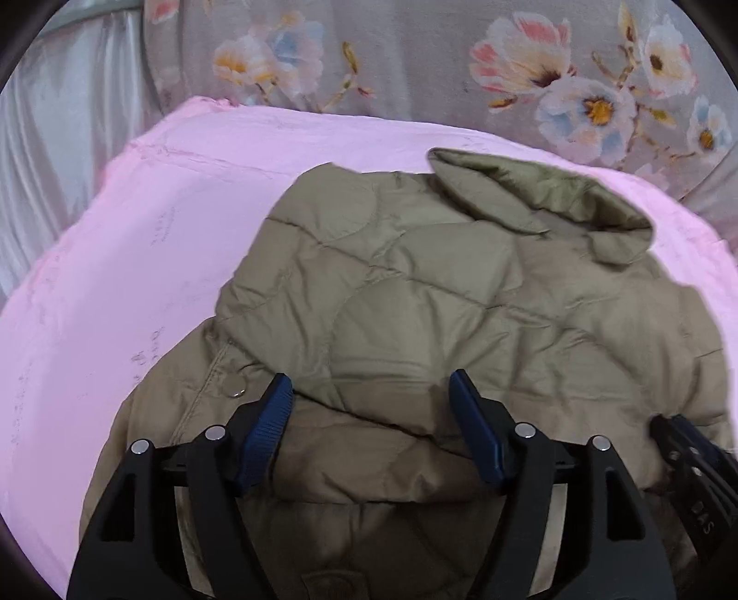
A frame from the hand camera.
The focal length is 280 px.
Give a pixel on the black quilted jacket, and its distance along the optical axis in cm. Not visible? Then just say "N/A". N/A
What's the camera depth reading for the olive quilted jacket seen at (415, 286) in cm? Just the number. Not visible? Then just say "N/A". 14.5
